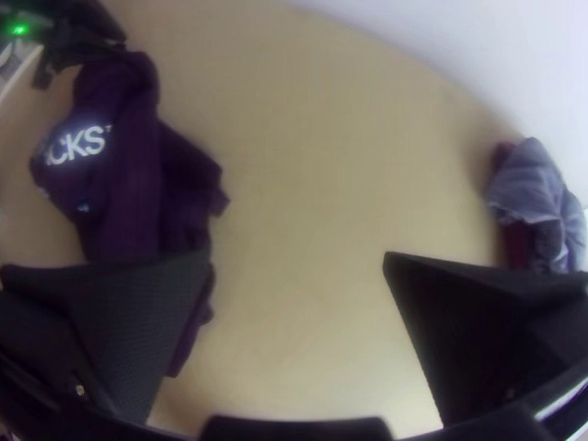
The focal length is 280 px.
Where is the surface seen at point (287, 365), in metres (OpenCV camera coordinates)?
(-0.007, 0.167, 0.291)

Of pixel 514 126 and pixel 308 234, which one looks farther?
pixel 514 126

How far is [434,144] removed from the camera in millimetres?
357

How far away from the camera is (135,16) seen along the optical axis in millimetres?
403

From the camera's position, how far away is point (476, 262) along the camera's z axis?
32.2 centimetres

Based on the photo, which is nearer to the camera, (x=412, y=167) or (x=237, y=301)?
(x=237, y=301)

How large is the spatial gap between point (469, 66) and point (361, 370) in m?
0.582

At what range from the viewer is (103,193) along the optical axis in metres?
0.227

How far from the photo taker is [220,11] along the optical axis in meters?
0.405

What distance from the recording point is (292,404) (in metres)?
0.280

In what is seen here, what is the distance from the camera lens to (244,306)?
0.304 meters

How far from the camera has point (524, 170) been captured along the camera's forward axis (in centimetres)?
29.2

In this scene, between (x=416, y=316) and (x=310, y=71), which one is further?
(x=310, y=71)

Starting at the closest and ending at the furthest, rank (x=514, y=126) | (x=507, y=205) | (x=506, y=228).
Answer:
1. (x=507, y=205)
2. (x=506, y=228)
3. (x=514, y=126)

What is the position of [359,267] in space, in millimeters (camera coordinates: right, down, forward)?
(76, 56, 318)

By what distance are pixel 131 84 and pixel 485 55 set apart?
1.966 feet

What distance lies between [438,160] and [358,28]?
1.226ft

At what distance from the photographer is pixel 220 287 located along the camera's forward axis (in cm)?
30.8

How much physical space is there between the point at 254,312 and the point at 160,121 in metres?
0.285

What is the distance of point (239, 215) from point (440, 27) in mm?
504

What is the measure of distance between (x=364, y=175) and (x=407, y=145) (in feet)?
0.268

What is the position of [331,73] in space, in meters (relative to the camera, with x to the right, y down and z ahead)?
(0.056, -0.219, 0.376)

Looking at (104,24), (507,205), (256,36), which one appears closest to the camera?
(104,24)
